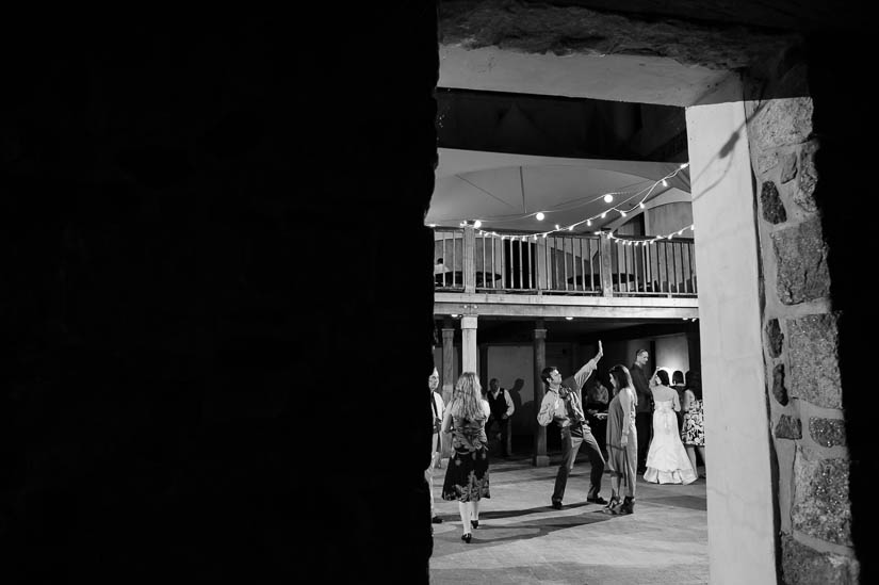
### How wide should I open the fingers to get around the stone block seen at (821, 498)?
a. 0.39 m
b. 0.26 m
b

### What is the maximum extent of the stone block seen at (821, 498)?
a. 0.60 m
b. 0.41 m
b

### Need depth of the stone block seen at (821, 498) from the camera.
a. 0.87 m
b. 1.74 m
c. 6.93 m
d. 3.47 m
d

